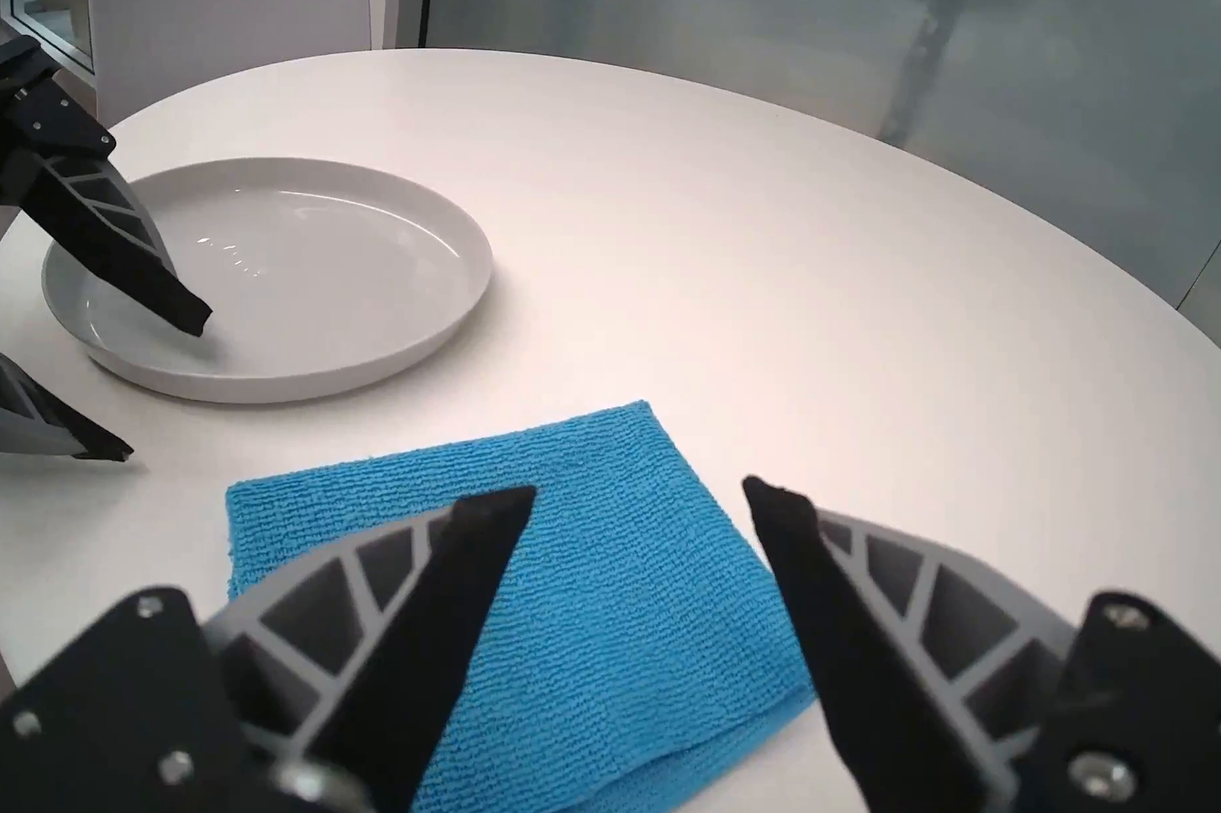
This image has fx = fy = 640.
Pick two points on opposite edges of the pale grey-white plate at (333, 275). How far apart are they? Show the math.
Actual size: about 18.3 cm
Opposite edges: (42, 280), (489, 280)
Size in pixels = 489 - 42 = 447 px
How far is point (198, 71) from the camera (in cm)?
84.5
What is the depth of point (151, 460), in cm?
18.7
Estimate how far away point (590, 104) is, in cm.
62.3
